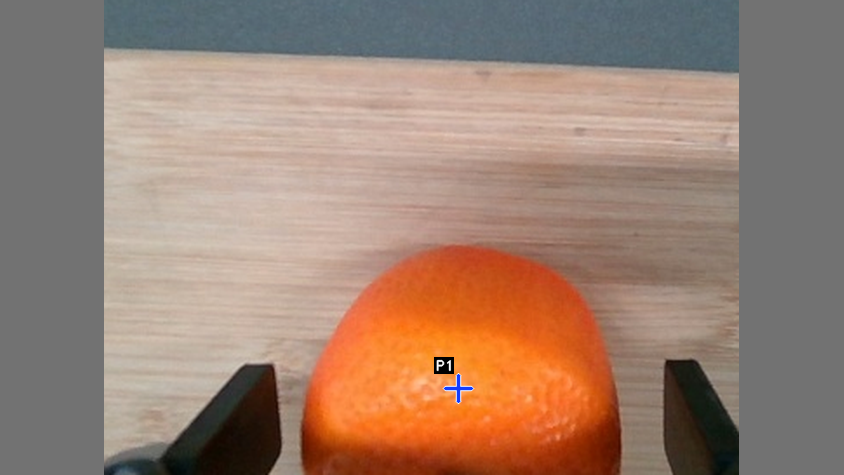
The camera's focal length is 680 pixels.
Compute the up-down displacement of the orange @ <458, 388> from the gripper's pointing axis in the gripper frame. Nudge it 0.9in up.
